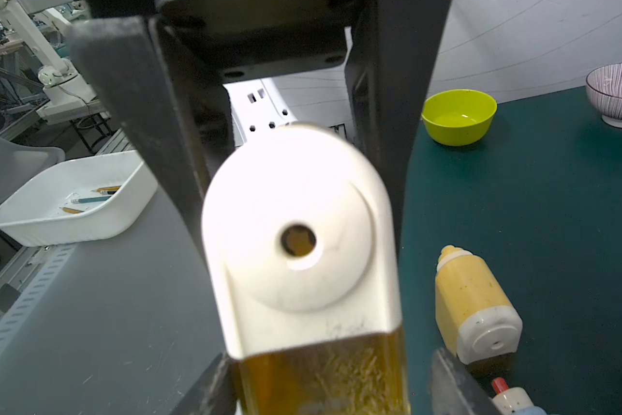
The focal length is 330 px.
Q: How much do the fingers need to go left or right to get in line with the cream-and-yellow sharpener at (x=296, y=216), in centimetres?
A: 0.8 centimetres left.
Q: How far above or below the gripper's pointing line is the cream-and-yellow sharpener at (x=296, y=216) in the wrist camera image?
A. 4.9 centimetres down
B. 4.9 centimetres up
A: B.
